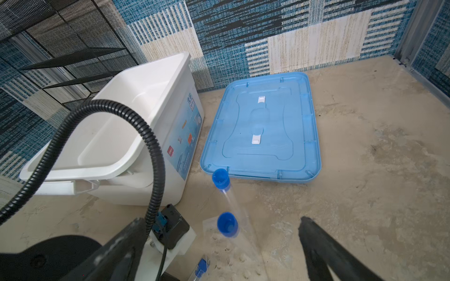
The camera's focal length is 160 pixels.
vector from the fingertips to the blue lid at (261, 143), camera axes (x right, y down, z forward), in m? (0.090, -0.039, 0.266)
